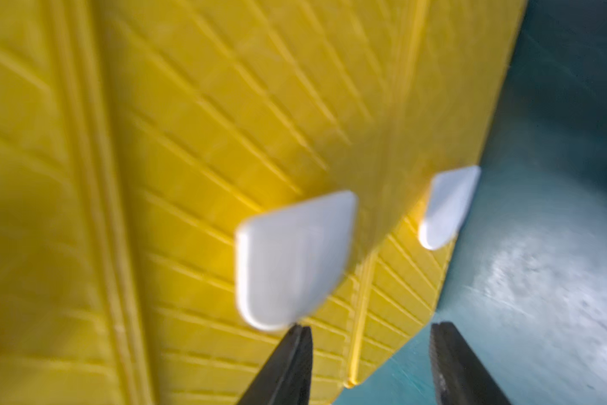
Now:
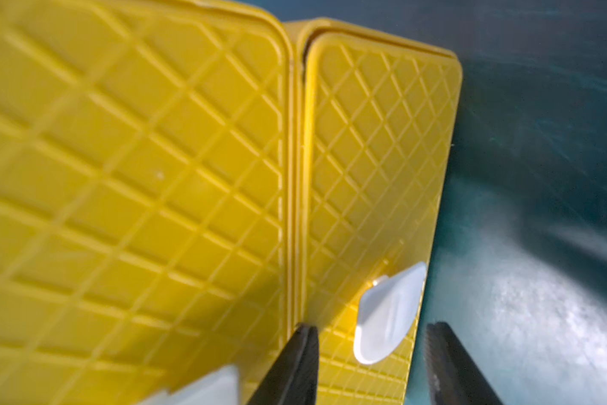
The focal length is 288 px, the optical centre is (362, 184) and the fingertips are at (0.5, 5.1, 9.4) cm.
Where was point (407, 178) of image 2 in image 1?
[472, 86]
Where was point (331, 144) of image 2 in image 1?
[432, 27]
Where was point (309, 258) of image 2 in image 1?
[400, 132]
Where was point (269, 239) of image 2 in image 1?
[379, 101]
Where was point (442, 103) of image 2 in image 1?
[506, 21]
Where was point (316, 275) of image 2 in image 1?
[401, 152]
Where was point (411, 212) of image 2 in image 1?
[470, 120]
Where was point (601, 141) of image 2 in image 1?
out of view
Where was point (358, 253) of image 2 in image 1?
[432, 149]
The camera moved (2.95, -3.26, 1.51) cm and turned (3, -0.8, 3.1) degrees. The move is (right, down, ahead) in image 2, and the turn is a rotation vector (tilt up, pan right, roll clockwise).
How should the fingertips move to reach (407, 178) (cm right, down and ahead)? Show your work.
Same point in image 1: (472, 86)
Lens distortion: small, but non-square pixels can throw off triangulation
Estimated depth ≈ 10.6 cm
Right of the camera = (x − centre x) × depth / focal length = (407 − 362) × 10.6 / 288 = 1.7 cm
Down from the camera = (y − centre y) × depth / focal length = (178 − 184) × 10.6 / 288 = -0.2 cm
From the fingertips = (right, down, depth) − fingertips = (1.7, -0.2, 10.6) − (0.5, 5.1, 9.4) = (1.2, -5.3, 1.2) cm
Between the fingers? no
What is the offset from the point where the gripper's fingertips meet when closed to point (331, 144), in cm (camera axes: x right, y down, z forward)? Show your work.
Same point in image 1: (432, 27)
Lens distortion: small, but non-square pixels can throw off triangulation
Estimated depth ≈ 7.8 cm
Right of the camera = (x − centre x) × depth / focal length = (331 − 362) × 7.8 / 288 = -0.8 cm
Down from the camera = (y − centre y) × depth / focal length = (144 − 184) × 7.8 / 288 = -1.1 cm
From the fingertips = (right, down, depth) − fingertips = (-0.8, -1.1, 7.8) − (0.5, 5.1, 9.4) = (-1.3, -6.2, -1.6) cm
Between the fingers? no
